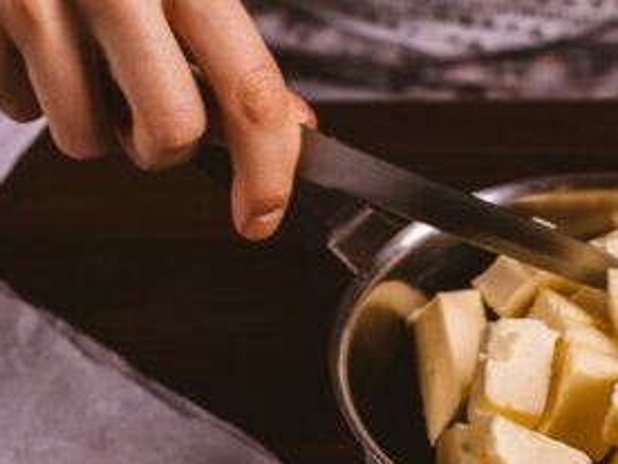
- What would the butter cube at [446, 355] measure tip to tip (centimeters)? Number only.
= 4.9
- Work out how far the butter cube at [446, 355] is from the camera's viewpoint. Give it in centimeters. Number only.
= 58.0
- How far away does the kitchen knife at [428, 207] sit from the point where this was shot (centimeters)? Number only.
= 57.3
